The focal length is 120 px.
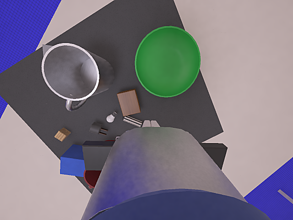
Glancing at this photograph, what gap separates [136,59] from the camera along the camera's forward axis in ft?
0.824

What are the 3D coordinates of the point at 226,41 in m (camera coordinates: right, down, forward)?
(0.195, -0.168, 0.284)

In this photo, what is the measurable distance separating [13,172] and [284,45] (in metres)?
0.830

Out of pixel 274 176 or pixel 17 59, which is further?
pixel 274 176

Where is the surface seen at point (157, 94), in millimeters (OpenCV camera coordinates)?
(25, -37, 275)

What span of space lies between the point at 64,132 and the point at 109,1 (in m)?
0.329

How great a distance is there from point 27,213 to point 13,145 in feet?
0.863

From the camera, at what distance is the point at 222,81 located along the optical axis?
31.0cm

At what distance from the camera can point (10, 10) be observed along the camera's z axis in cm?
79.4

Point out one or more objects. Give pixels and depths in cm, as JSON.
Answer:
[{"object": "block", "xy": [128, 102], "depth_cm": 27.8}, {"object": "cube", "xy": [62, 134], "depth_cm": 30.2}, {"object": "screwdriver", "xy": [132, 121], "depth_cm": 31.1}, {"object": "bowl", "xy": [167, 61], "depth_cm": 28.5}, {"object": "mug", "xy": [75, 73], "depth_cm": 26.1}, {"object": "bulb", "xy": [112, 117], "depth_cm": 30.3}]

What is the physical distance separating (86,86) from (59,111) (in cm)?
10.6

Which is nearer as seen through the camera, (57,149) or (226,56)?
(226,56)

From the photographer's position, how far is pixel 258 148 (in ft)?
1.232

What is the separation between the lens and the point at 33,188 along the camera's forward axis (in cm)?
36.9

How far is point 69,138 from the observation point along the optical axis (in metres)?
0.330

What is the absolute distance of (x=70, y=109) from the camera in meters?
0.216

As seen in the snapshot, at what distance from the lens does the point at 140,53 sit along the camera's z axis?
0.844ft
